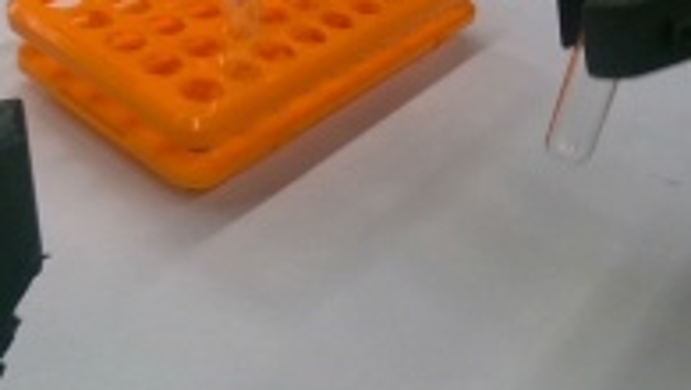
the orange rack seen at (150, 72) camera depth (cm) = 31.2
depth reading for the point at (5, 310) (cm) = 8.3
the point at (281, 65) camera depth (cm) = 32.2
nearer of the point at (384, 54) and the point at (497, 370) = point at (497, 370)
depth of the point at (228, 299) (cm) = 28.7
